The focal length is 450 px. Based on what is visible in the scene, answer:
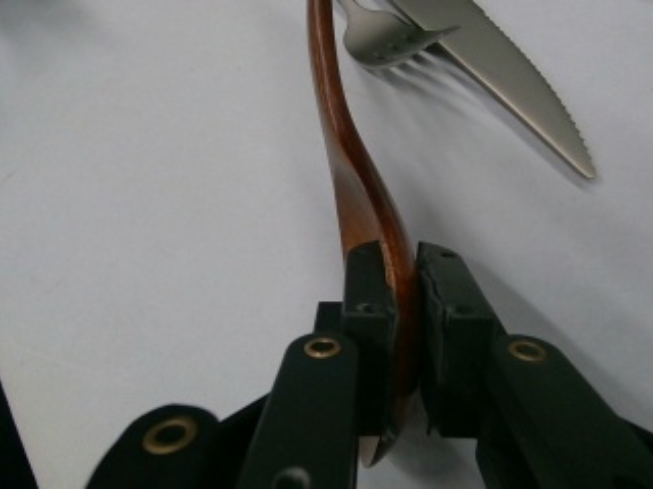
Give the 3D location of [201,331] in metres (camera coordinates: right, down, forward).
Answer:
(-0.036, 0.025, 0.132)

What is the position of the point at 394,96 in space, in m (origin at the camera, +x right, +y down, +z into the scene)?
(0.023, -0.049, 0.146)

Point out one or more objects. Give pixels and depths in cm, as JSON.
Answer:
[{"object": "fork tines", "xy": [382, 39], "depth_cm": 15.5}, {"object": "serrated knife blade", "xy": [505, 70], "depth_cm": 13.3}]

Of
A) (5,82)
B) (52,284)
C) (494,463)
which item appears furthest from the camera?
(5,82)

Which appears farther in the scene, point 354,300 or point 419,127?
point 419,127

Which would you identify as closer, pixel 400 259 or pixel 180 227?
pixel 400 259

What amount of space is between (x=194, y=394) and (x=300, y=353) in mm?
70

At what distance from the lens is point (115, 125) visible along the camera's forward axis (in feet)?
0.61

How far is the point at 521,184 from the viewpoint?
119 mm

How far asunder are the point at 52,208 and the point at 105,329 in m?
0.06

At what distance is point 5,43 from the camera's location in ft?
0.80

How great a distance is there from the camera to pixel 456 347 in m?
0.07

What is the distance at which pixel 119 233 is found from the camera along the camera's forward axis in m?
0.16

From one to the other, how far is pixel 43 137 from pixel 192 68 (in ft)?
0.24

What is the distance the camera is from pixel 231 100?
170 mm

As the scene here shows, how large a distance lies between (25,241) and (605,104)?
0.20m

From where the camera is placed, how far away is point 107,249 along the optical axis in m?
0.16

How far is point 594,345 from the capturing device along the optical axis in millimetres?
97
